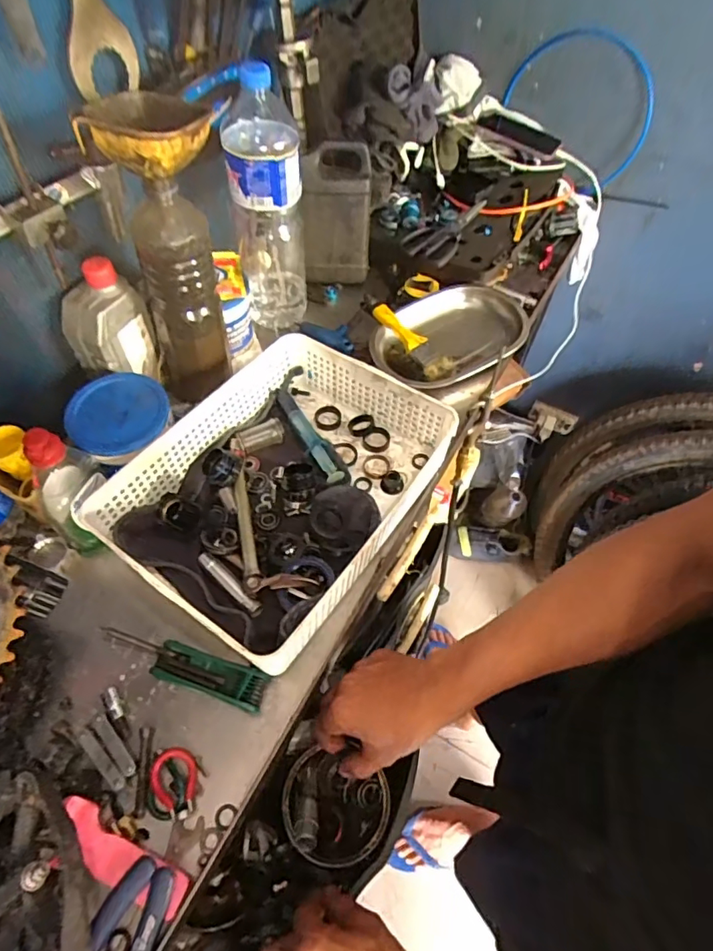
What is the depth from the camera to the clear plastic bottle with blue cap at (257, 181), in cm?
66.2
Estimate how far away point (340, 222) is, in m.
0.728
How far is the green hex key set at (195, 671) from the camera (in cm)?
47.7
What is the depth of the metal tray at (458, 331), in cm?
73.7
